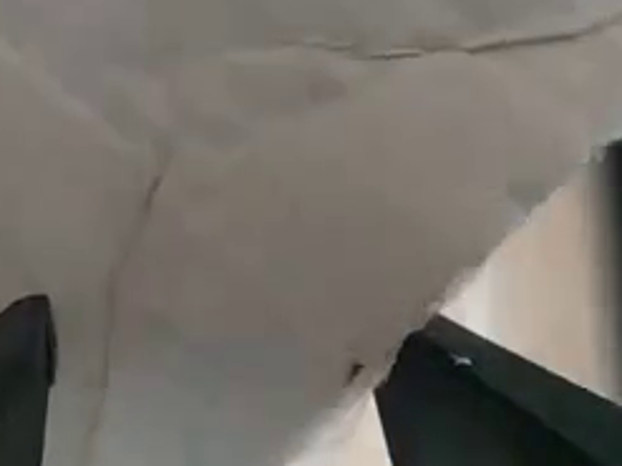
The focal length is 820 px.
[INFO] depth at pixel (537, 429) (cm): 8
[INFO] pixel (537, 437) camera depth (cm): 8
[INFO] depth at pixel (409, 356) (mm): 97
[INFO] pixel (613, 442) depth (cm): 7
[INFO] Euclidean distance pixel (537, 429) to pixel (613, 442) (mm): 6
